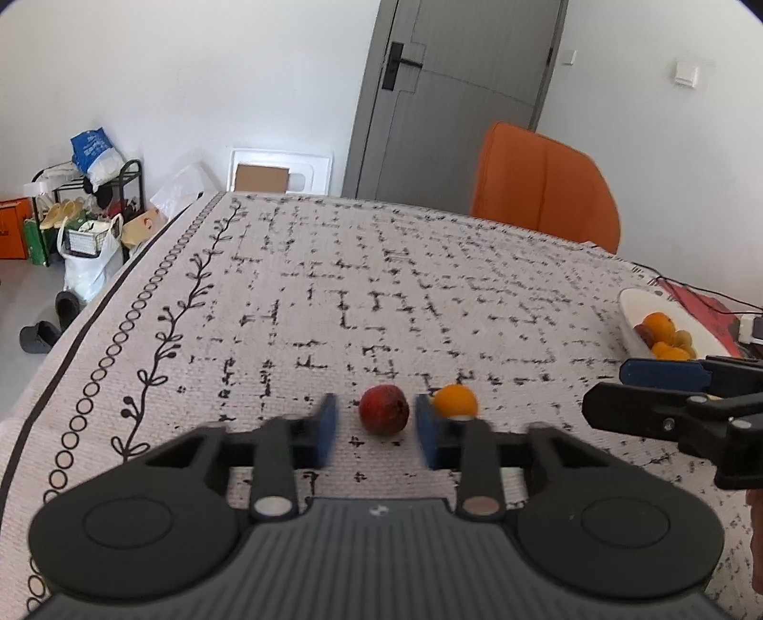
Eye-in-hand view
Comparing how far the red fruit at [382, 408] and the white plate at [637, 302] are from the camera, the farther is the white plate.
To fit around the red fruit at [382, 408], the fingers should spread 0.02 m.
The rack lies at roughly 1.26 m from the camera.
